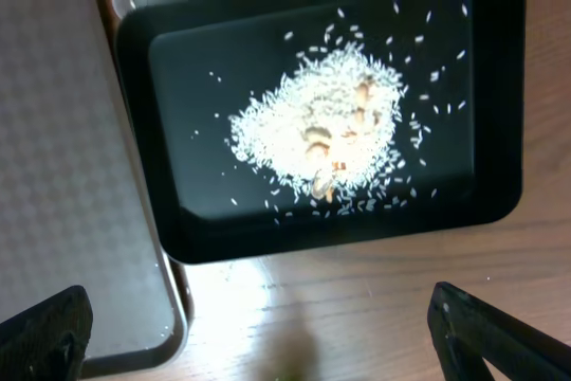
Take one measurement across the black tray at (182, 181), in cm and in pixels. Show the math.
Physical span ≈ 28.5 cm
Edges: (133, 132), (522, 132)
Span in pixels = 522 − 133 = 389 px
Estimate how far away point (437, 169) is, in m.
0.287
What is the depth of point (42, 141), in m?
0.286
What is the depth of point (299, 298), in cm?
31.9
